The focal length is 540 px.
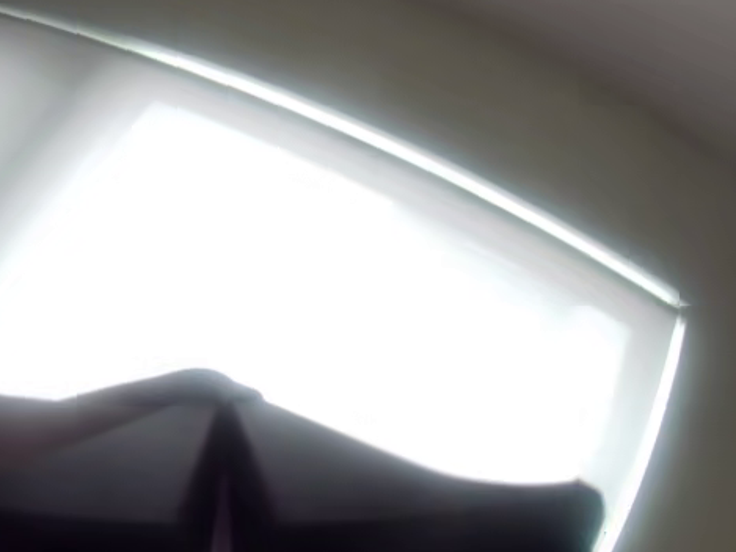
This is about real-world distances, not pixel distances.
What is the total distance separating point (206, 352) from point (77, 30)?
0.837 m

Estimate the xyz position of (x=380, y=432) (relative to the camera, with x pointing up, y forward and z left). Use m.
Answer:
(-0.252, 0.858, -0.028)

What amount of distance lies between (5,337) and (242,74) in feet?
2.319

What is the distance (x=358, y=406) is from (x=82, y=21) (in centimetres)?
106.1

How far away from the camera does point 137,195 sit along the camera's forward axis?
93.5 cm

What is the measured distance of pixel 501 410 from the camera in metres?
0.894

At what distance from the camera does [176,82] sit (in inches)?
40.49

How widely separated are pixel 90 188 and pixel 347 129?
0.515 meters

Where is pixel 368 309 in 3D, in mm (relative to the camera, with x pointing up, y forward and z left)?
(-57, 920, -1)

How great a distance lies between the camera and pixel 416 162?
1.016 metres

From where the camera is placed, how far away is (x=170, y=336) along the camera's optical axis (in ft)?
2.822

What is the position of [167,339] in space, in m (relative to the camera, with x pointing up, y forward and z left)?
(-0.109, 0.857, 0.334)

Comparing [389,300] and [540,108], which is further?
[540,108]

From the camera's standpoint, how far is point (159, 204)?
3.065ft

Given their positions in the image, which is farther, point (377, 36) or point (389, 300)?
point (377, 36)

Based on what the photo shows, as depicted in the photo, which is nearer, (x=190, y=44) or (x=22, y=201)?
(x=22, y=201)

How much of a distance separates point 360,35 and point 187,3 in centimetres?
40.8

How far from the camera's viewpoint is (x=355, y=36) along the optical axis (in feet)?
3.611

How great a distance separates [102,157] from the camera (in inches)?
37.44

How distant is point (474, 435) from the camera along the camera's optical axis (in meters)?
0.875

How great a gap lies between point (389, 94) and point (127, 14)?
0.639 m
